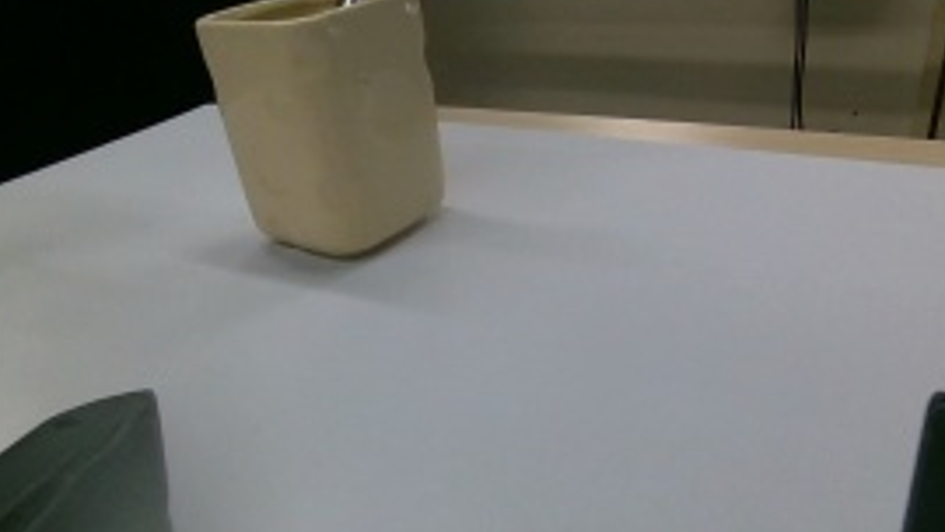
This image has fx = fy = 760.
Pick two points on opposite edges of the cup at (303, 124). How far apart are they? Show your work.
Actual size ≈ 9.6 cm
Opposite edges: (234, 146), (431, 85)
Apparent size = √((431 - 234)² + (146 - 85)²) = 206 px
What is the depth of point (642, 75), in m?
1.521
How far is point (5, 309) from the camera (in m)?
0.372
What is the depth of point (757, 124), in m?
1.434
